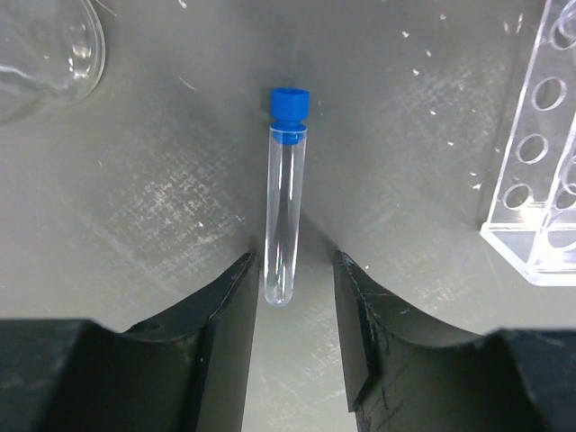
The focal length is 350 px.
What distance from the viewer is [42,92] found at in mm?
120

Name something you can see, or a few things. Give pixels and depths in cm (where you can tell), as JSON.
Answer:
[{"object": "blue-capped tube", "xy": [283, 207], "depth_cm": 13.6}, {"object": "clear grid rack", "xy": [538, 179]}]

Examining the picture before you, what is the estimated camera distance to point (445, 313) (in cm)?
16.5

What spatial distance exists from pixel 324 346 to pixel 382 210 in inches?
3.02

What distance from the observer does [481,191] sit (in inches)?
5.45

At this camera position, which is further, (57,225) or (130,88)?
(57,225)

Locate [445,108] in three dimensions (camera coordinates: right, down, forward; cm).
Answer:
(5.5, -3.9, 12.5)

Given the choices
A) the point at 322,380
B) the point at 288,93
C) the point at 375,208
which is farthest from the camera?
the point at 322,380

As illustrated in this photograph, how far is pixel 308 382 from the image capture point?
0.604ft

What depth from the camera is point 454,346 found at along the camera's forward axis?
41 millimetres

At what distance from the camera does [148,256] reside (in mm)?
150

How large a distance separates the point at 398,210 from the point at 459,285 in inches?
1.97

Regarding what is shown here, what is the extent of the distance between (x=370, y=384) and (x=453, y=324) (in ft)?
0.380

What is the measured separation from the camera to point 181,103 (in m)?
0.123

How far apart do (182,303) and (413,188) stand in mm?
95

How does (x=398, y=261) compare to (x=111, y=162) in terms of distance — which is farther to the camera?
(x=398, y=261)

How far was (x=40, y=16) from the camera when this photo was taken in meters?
0.111

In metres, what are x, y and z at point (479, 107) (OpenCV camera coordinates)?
(0.067, -0.039, 0.125)
